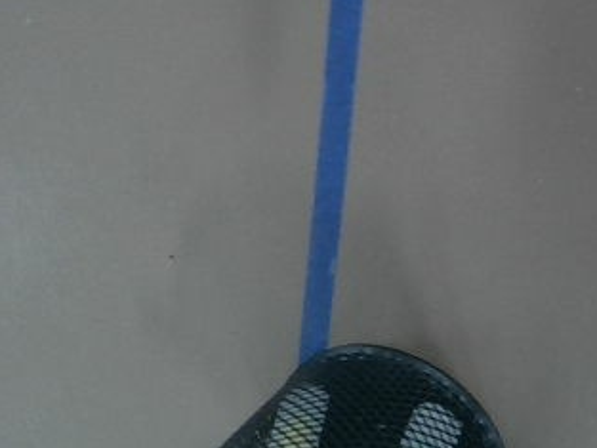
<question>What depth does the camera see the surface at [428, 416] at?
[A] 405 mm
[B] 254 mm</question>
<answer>[B]</answer>
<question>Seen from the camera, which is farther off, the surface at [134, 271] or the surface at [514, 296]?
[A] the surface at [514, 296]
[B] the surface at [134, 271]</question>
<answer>[B]</answer>
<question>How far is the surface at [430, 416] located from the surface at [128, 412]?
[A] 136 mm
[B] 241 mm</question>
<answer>[A]</answer>
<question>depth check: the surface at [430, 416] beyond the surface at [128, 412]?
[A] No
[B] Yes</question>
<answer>[A]</answer>
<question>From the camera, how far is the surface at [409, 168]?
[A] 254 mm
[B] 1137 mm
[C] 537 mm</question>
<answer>[A]</answer>
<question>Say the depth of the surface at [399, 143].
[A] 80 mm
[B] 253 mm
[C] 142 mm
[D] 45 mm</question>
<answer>[B]</answer>
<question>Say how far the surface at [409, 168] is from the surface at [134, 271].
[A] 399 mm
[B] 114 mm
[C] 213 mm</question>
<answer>[B]</answer>
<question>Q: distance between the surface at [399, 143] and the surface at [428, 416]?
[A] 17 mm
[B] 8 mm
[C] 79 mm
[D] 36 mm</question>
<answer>[C]</answer>
